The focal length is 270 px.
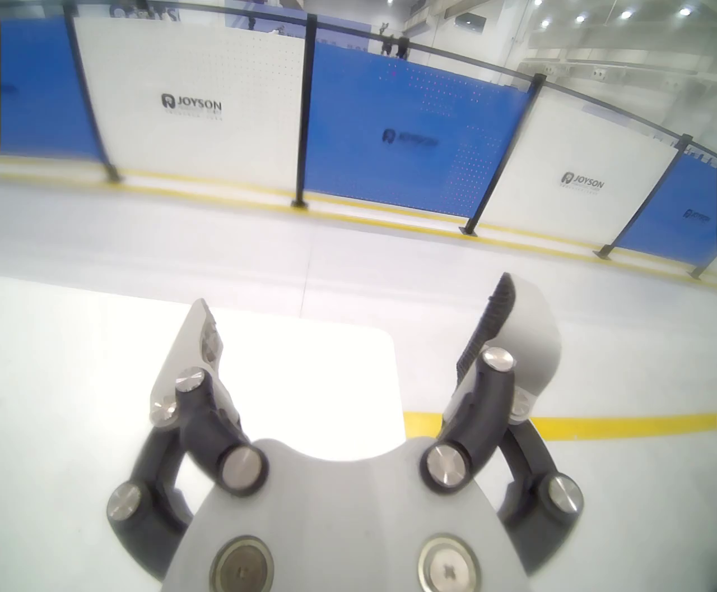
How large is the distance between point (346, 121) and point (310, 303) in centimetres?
128.2

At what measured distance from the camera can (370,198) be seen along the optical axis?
2.161 m

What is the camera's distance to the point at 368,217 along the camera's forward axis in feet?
6.915

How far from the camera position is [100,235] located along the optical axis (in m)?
1.501

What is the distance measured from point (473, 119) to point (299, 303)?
1710 mm

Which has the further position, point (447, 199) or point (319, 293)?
point (447, 199)

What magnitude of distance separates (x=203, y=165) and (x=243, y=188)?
0.319 metres

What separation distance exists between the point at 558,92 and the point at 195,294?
2.580 meters

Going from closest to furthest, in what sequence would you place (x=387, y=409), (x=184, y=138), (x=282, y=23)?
1. (x=387, y=409)
2. (x=282, y=23)
3. (x=184, y=138)

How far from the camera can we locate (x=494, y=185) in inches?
82.52

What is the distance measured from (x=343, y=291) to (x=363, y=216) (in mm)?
846

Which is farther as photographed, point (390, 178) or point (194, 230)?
point (390, 178)

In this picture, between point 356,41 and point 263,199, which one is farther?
point 263,199

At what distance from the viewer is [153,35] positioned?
57.34 inches

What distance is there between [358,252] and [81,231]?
1.655 m

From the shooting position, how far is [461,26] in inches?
79.58

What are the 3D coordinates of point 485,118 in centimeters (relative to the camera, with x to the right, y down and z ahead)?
(91.5, -114.6, 179.9)

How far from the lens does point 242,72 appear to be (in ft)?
5.282

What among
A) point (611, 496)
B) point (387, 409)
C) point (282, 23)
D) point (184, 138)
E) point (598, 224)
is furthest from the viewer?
point (598, 224)

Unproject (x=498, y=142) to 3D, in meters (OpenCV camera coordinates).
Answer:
(1.056, -1.026, 1.897)

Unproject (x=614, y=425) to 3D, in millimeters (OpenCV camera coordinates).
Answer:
(1238, 667, 1171)

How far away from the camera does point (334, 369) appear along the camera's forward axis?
423 millimetres

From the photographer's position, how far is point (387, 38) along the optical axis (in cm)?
155.4
